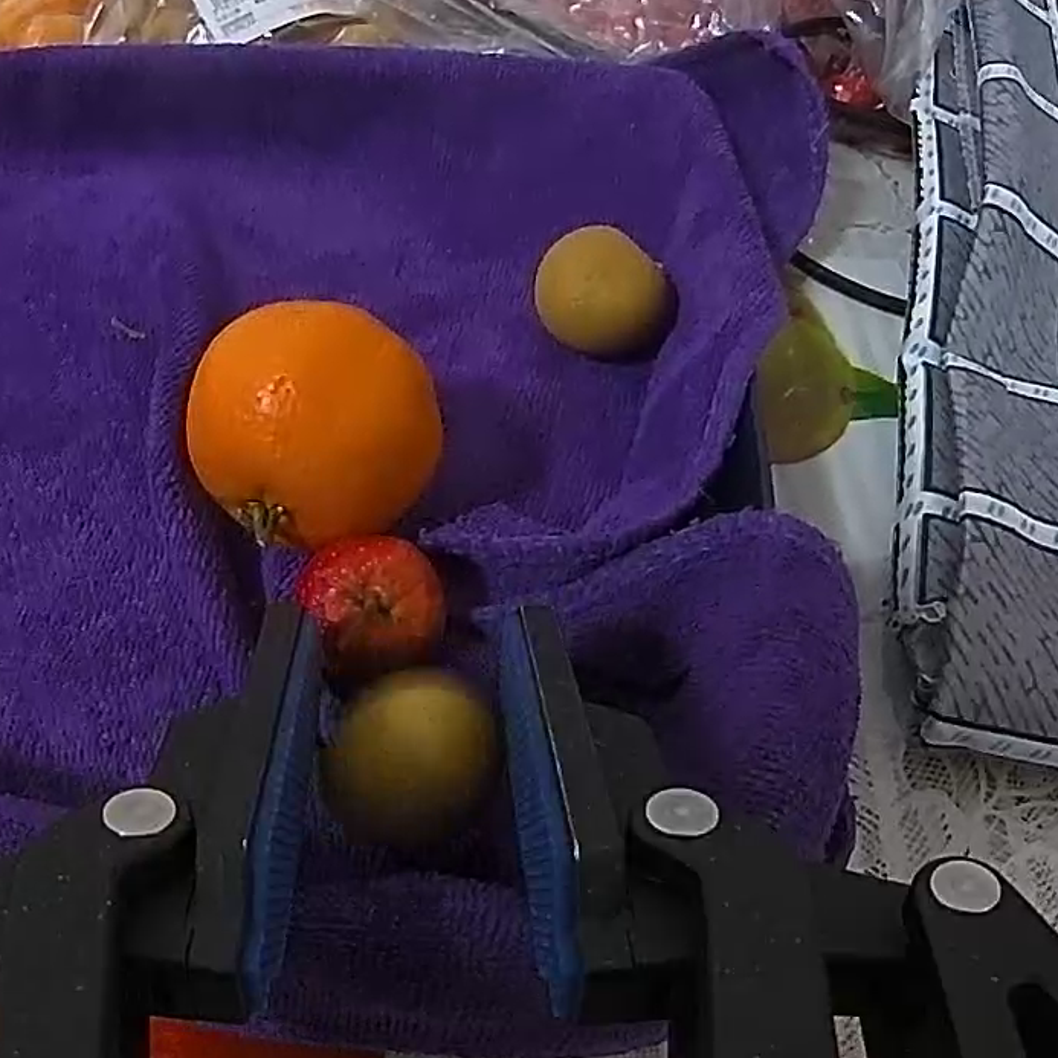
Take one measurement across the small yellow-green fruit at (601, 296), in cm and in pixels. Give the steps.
True span ≈ 2.5 cm
Endpoints: (560, 341), (644, 252)
Span in pixels = √((644 − 560)² + (341 − 252)²) = 122 px
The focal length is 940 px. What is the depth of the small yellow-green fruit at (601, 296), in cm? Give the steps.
Depth = focal length × true span ÷ span in pixels = 940 × 2.5 ÷ 122 = 19.3 cm
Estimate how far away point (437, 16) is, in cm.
26.0
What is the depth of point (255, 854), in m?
0.075
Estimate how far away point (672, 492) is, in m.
0.145
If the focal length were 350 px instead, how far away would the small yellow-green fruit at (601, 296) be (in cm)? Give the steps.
Depth = focal length × true span ÷ span in pixels = 350 × 2.5 ÷ 122 = 7.2 cm
